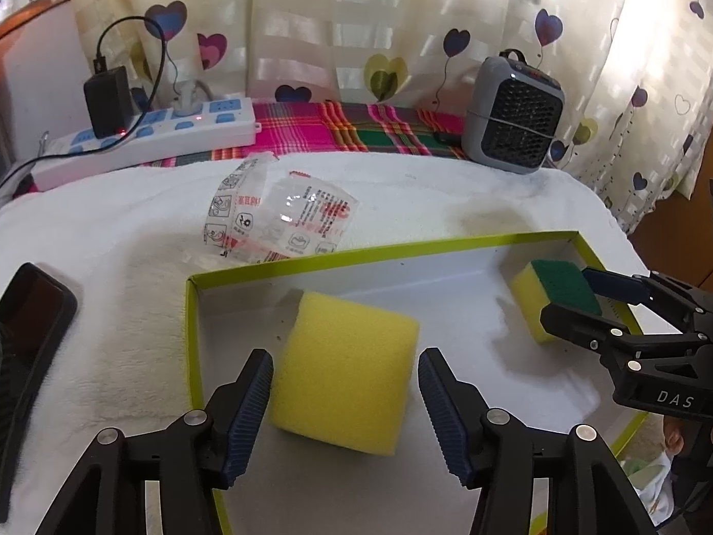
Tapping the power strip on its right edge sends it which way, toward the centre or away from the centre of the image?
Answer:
Away from the centre
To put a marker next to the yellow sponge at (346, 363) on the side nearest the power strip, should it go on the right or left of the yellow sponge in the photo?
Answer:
Left
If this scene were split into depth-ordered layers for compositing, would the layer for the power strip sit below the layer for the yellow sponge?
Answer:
Yes
